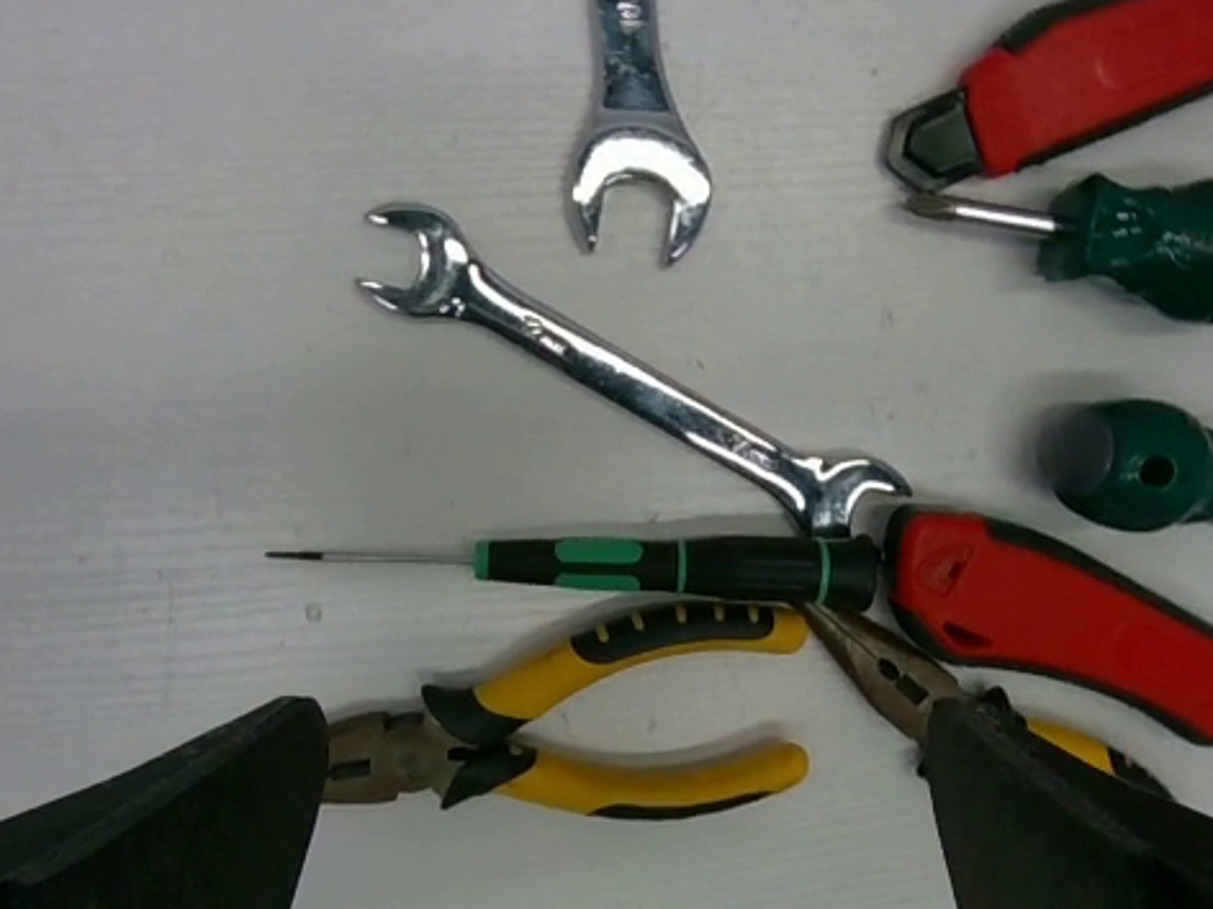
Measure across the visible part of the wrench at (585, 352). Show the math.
Physical size ≈ 11.9 cm
Opposite edges: (420, 265), (861, 497)
Apparent size = √((861 - 420)² + (497 - 265)²) = 498 px
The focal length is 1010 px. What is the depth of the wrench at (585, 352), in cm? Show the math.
Depth = focal length · physical size / apparent size = 1010 · 11.9 / 498 = 24.1 cm
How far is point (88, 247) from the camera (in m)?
0.211
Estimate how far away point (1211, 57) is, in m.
0.228
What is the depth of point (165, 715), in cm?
24.1
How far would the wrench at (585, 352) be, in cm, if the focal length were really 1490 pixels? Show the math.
Depth = focal length · physical size / apparent size = 1490 · 11.9 / 498 = 35.6 cm
